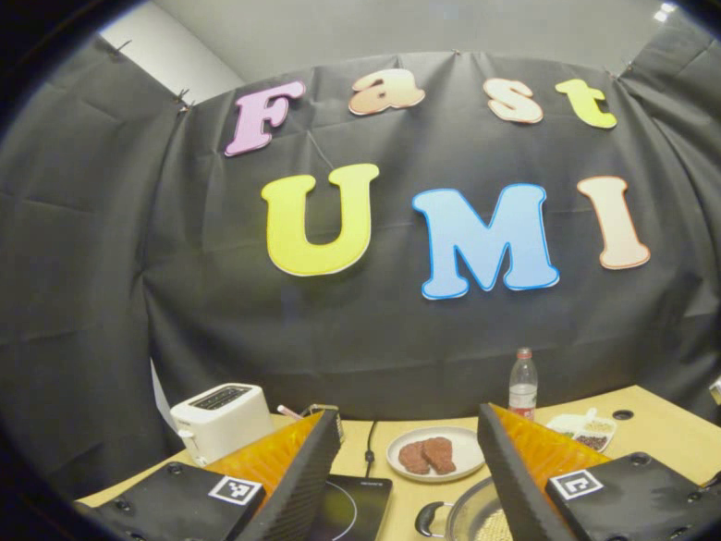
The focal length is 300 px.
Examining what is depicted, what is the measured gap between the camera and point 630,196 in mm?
632

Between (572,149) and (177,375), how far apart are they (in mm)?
1638

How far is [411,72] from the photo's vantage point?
86.5cm

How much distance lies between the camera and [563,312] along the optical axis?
0.655m

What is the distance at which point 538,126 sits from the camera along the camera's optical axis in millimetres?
737

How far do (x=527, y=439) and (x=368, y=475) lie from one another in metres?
0.501

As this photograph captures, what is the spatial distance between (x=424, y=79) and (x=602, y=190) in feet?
2.479

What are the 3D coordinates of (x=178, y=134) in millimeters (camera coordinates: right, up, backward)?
(-843, 695, -1010)

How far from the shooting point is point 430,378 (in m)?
0.730

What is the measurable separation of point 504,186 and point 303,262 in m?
0.628

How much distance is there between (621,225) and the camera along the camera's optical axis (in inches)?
24.78

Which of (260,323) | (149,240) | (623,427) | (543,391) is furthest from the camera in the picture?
(149,240)

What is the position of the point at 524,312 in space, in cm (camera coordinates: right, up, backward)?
(43.3, -12.3, -68.9)

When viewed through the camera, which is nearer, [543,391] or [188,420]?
[188,420]

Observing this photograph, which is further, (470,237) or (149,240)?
(149,240)

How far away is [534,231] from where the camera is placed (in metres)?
0.710

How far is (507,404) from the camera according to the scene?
0.660 meters

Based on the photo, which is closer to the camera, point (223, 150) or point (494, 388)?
point (494, 388)

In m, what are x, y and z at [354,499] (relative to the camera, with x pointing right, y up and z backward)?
(-0.027, -0.411, -0.334)

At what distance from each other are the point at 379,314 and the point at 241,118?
3.326ft

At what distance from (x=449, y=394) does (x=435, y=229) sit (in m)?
0.514

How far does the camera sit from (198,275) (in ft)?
2.922

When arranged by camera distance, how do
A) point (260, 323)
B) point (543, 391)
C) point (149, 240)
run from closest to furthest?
point (543, 391) < point (260, 323) < point (149, 240)
